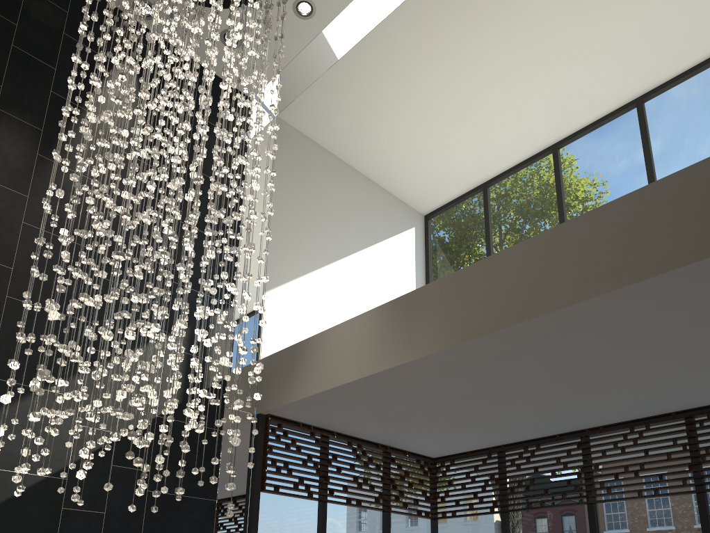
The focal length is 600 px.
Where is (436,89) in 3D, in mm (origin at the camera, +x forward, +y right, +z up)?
(6225, 769, 1617)

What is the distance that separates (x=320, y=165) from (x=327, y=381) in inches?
119

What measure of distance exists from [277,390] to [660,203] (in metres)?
3.04

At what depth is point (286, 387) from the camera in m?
4.74

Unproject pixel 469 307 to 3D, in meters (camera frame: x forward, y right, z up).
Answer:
(3.67, 0.69, -0.24)

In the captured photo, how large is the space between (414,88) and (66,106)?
341 centimetres

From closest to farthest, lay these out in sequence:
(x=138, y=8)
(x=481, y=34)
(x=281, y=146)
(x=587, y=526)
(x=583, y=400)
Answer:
1. (x=138, y=8)
2. (x=583, y=400)
3. (x=587, y=526)
4. (x=481, y=34)
5. (x=281, y=146)

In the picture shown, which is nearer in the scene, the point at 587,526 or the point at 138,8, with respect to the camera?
the point at 138,8

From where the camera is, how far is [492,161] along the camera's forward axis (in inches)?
277

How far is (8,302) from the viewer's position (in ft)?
12.9

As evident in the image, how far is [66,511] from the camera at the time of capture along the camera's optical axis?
360cm

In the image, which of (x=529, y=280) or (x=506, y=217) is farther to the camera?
(x=506, y=217)

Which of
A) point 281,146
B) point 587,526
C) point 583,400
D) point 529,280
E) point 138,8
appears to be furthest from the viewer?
point 281,146

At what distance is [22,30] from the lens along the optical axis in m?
4.85

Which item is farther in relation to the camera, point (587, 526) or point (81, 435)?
point (587, 526)

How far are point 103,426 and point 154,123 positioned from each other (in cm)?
307

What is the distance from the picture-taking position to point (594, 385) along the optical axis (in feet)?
13.7

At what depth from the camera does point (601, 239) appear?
3198 millimetres

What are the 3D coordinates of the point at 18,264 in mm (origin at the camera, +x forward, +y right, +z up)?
(4088, -2229, 9)

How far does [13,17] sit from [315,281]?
3.04 metres

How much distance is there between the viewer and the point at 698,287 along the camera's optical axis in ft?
9.77

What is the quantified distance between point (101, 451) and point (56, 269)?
98 cm

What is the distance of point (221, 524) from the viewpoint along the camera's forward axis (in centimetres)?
429
